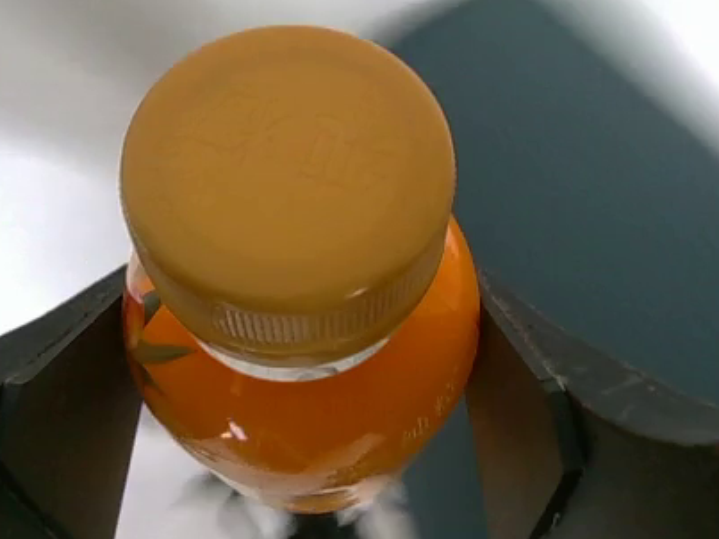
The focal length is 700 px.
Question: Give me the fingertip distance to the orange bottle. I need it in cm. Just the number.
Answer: 7.4

